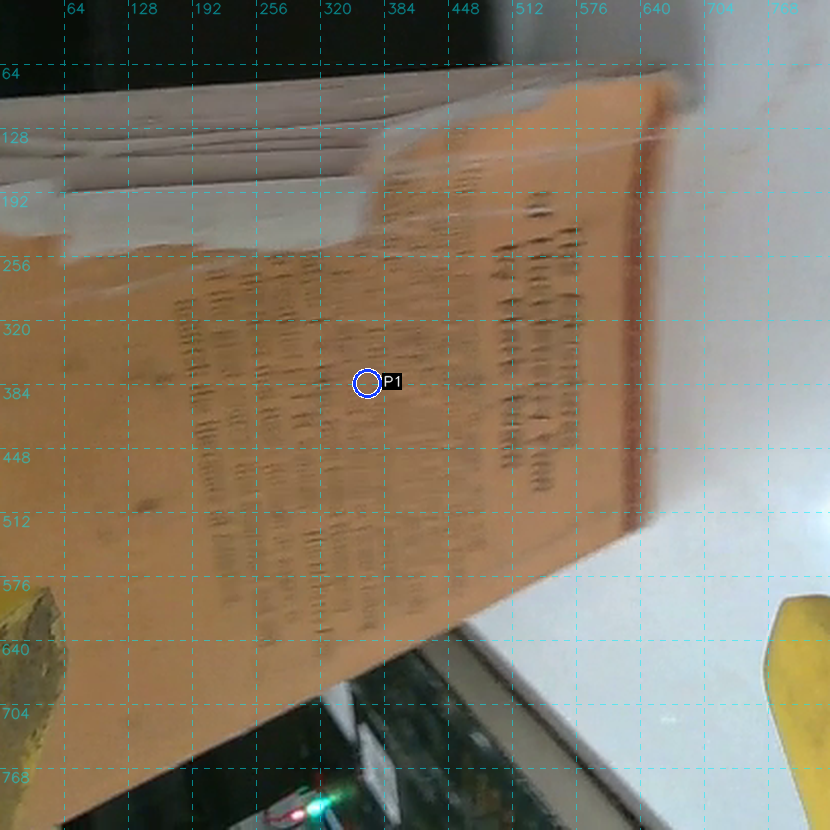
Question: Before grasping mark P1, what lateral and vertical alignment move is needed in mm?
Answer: Left 8 mm / up 4 mm

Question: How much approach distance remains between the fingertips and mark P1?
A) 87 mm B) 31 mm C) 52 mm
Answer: C)

